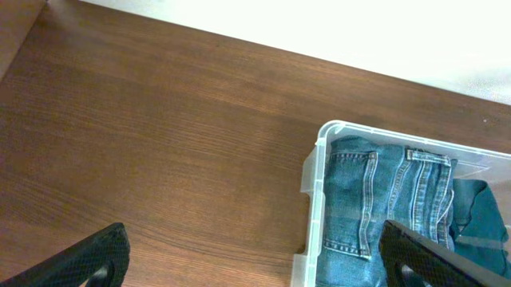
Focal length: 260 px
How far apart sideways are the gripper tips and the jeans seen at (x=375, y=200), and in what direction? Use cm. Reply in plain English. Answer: 16.4 cm to the right, roughly.
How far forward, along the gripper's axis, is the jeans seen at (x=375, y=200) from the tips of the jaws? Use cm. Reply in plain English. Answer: The jeans seen at (x=375, y=200): 21.4 cm.
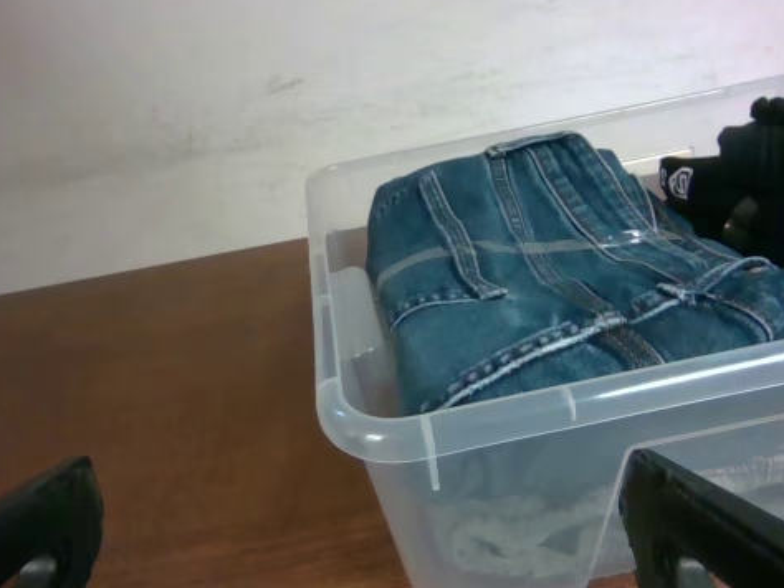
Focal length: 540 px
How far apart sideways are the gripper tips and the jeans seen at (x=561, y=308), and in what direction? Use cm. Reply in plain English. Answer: 8.7 cm to the right, roughly.
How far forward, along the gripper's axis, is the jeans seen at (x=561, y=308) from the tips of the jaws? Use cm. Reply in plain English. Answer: The jeans seen at (x=561, y=308): 14.0 cm.
